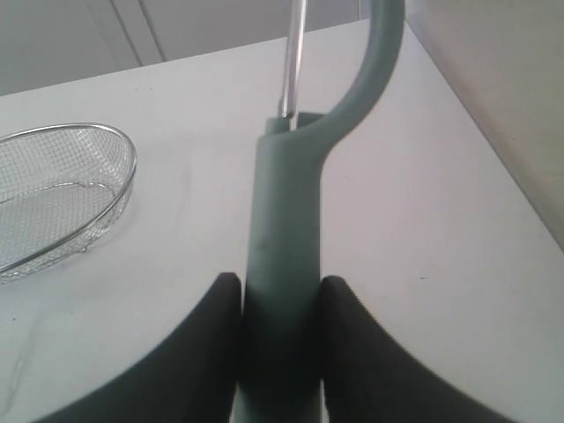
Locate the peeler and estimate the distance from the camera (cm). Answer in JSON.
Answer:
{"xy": [282, 221], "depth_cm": 10.7}

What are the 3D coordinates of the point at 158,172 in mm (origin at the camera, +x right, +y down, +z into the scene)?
(-158, -27, 561)

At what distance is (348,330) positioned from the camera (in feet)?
0.286

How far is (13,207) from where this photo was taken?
55.8 cm

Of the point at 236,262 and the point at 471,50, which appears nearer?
the point at 236,262

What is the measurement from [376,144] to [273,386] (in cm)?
45.7

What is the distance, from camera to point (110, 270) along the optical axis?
46.6 centimetres

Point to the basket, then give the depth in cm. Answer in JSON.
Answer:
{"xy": [130, 162], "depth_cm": 50.4}

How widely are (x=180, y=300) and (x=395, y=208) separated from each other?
0.239 metres

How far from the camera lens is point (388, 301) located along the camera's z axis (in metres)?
0.389

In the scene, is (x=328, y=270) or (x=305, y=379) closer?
(x=305, y=379)

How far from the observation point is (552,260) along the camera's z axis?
0.394 m

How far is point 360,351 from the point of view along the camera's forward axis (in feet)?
0.262

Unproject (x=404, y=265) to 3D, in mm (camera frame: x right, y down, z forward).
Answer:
(116, 69, 411)

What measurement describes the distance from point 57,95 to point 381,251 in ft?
2.003

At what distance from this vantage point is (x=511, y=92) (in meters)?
0.555

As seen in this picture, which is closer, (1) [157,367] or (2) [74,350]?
(1) [157,367]

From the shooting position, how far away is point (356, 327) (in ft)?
0.289

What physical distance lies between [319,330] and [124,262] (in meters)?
0.409
